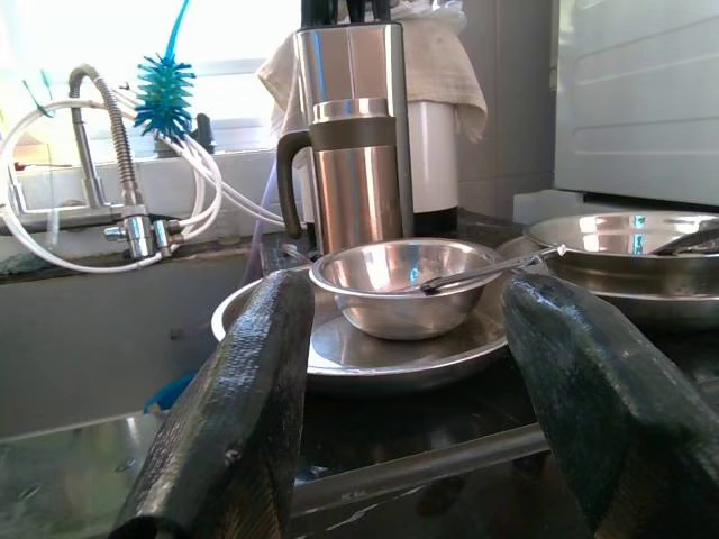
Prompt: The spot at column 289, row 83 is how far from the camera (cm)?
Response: 55.2 cm

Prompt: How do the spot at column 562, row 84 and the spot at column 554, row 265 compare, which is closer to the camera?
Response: the spot at column 554, row 265

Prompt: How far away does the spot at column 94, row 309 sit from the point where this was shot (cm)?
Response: 60.1 cm

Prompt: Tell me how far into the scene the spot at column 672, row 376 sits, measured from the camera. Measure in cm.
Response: 6.1 cm

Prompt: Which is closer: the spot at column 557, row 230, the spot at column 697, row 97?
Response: the spot at column 557, row 230

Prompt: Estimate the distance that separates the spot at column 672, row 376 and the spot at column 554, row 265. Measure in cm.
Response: 26.1 cm

